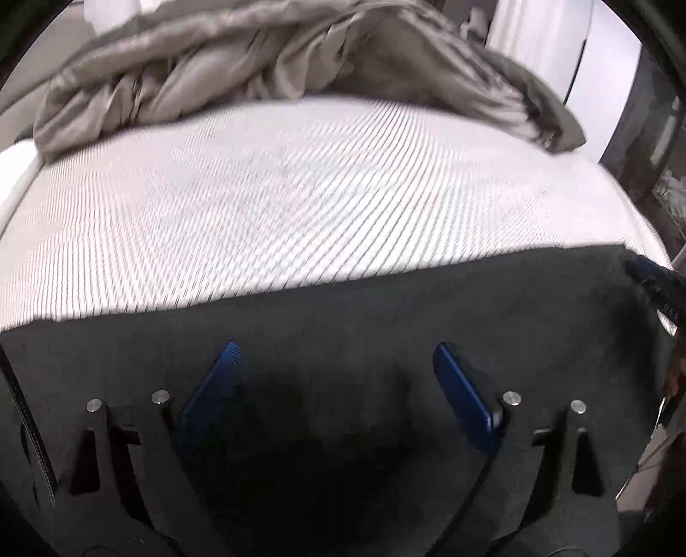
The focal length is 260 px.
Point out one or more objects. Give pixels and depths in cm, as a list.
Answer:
- crumpled grey blanket (257, 64): 30.2 cm

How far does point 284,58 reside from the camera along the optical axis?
0.305m

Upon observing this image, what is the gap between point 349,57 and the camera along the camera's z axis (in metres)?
0.340

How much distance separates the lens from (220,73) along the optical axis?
0.295 meters

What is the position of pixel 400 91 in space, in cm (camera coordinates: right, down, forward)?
(12.4, -36.0, 40.1)

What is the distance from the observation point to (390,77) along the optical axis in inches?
14.77

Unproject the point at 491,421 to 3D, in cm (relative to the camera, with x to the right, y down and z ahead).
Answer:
(4.8, 4.4, 6.3)

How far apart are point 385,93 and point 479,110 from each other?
0.200 meters

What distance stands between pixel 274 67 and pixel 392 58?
203mm

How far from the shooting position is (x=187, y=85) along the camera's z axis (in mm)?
282

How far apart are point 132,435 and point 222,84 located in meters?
0.473

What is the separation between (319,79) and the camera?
371mm

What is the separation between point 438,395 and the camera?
0.122m

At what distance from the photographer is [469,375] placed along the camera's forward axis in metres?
0.086
